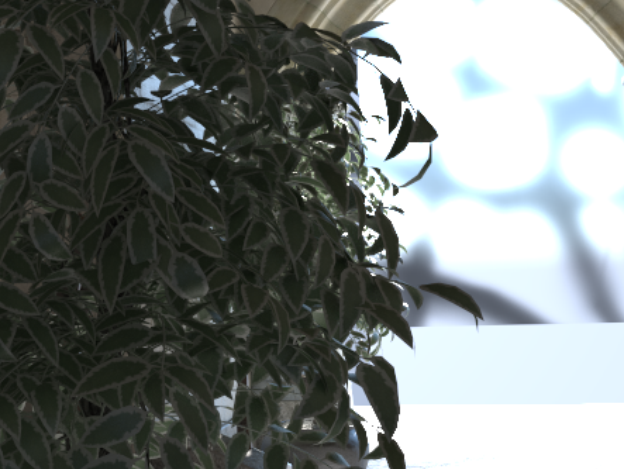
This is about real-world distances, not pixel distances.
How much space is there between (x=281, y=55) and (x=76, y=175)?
0.39 meters

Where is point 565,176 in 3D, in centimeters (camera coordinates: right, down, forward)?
(144, -33, 737)

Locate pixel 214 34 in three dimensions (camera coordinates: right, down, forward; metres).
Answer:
(-0.09, -0.19, 1.17)

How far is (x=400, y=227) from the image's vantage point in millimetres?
7470

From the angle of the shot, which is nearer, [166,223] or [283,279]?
[166,223]

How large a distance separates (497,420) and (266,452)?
21.0 ft

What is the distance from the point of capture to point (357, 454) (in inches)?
182

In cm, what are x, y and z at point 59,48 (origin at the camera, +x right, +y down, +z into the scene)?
(-23, -17, 110)

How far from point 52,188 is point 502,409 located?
24.0ft

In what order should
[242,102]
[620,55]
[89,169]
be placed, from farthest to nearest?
1. [620,55]
2. [242,102]
3. [89,169]

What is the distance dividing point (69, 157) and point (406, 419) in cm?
676

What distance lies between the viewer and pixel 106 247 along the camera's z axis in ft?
3.65

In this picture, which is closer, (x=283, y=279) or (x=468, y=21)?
(x=283, y=279)

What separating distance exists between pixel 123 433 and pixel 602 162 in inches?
258

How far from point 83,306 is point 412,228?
20.0 ft

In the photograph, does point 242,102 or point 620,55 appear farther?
point 620,55

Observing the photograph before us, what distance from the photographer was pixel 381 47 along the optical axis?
4.36 ft

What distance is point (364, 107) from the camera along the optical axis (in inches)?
296

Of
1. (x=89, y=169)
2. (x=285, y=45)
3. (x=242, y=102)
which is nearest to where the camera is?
(x=89, y=169)

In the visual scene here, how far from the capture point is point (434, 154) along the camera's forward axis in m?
7.46

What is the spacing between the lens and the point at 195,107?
142 centimetres

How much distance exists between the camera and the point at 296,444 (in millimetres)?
4570

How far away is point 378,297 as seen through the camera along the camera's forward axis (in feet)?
4.21
